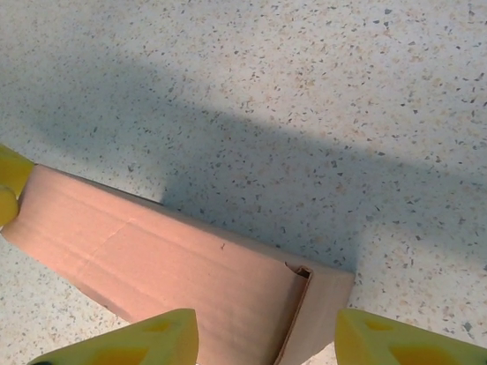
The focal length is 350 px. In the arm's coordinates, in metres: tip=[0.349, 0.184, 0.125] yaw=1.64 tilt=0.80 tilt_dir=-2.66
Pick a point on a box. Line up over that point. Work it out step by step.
Box: at (153, 256)
Where the gripper would land: (283, 321)
Gap right in the picture ≈ -0.051 m
Gap up in the picture ≈ 0.022 m
Picture right, in the arm's axes = (cos(yaw), sin(yaw)) = (cos(1.64), sin(1.64)) = (-0.069, 0.998)
Picture up, in the arm's axes = (-sin(yaw), cos(yaw)) = (-0.998, -0.069)
Move = gap right · picture right + gap up · picture up = -0.051 · (-0.069, 0.998) + 0.022 · (-0.998, -0.069) = (-0.018, -0.052) m
New position = tip + move = (0.349, 0.184) + (-0.018, -0.052) = (0.331, 0.132) m
Length of the move = √((-0.018)² + (-0.052)²) = 0.055 m
Lined up before the move (within 0.02 m)? 0.055 ≥ 0.02, so no
